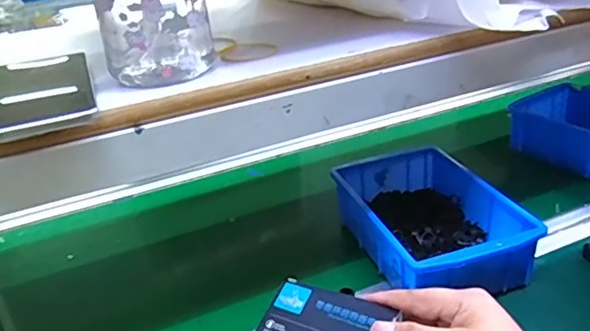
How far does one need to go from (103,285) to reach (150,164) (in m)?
0.541

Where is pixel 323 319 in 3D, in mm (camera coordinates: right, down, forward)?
(21, 113, 404)

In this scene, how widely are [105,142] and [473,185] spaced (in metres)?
0.374

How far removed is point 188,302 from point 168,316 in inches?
1.52

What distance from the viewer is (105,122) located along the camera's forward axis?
14.33 inches

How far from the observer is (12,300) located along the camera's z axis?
0.783m

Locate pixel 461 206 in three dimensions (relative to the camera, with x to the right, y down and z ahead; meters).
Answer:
(0.184, 0.045, 0.605)

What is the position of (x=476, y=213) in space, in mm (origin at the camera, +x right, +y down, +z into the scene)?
(189, 50, 570)

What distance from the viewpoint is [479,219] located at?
0.569 m

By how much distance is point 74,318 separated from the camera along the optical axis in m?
0.829

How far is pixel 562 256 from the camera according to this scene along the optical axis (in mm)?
553

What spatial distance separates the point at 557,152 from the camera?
705mm

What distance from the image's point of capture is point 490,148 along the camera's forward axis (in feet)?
2.618

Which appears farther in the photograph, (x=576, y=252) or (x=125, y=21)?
(x=576, y=252)

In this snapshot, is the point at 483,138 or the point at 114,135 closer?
the point at 114,135

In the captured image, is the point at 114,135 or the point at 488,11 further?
the point at 488,11

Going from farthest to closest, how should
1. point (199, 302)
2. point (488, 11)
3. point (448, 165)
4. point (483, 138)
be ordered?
point (199, 302) → point (483, 138) → point (448, 165) → point (488, 11)

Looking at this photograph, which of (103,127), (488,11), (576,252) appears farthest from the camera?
(576,252)

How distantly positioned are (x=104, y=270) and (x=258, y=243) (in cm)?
24.8

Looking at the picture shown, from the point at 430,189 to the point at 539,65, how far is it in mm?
213

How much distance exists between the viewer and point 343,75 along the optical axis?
0.420m

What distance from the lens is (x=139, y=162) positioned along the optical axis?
1.244ft

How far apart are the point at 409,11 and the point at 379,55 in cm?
6.0
